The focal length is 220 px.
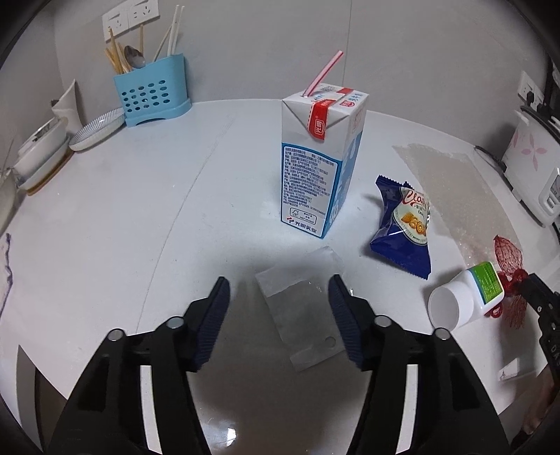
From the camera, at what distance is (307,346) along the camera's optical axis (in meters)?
0.125

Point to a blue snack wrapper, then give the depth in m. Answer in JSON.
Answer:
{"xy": [403, 224], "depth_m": 0.147}

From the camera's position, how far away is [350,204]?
0.205 m

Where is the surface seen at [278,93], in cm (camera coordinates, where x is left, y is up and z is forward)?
(-0.2, 28.4, 38.3)

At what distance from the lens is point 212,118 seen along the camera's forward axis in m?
0.336

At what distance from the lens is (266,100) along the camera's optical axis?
0.392m

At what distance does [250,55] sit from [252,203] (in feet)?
1.111

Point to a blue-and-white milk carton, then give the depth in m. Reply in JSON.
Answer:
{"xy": [320, 158], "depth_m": 0.124}

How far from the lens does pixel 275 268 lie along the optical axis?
16.1cm

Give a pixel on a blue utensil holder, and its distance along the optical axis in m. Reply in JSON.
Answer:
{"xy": [153, 91], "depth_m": 0.305}

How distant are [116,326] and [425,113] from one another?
62.8 centimetres

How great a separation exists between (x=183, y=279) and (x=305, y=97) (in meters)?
0.153

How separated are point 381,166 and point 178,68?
0.404 meters

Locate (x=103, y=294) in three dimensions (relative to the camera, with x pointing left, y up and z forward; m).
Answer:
(0.154, -0.057, 0.138)

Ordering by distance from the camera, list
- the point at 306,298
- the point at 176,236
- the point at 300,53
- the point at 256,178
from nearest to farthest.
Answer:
the point at 306,298, the point at 176,236, the point at 256,178, the point at 300,53

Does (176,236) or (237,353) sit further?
(176,236)

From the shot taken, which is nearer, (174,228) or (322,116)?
(322,116)

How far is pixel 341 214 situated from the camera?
19.6 cm

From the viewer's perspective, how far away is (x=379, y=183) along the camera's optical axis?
17.4 cm

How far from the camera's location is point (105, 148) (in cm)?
30.5

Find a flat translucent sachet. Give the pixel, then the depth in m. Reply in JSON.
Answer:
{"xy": [301, 315], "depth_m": 0.139}
